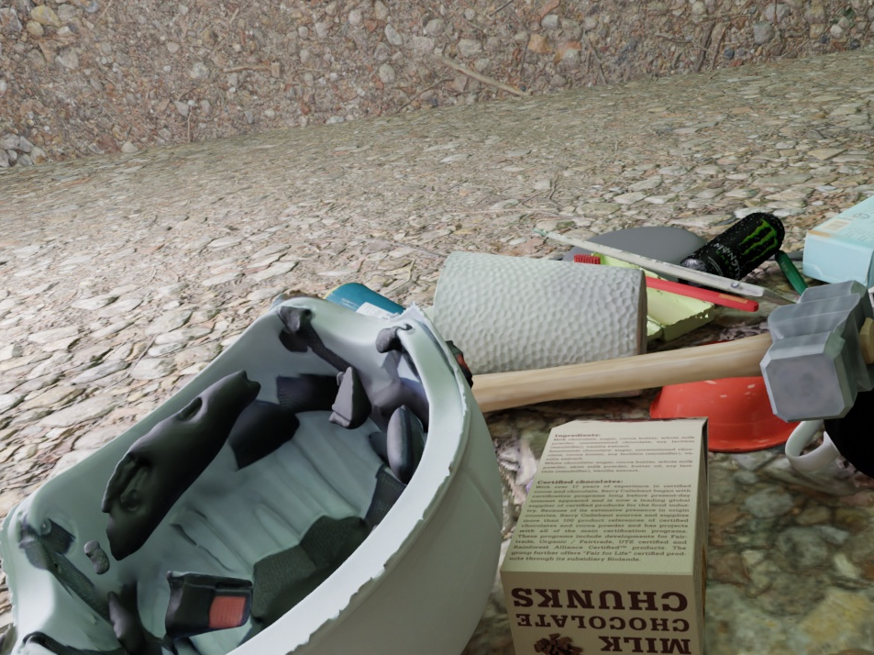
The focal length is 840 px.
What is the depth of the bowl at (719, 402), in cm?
65.6
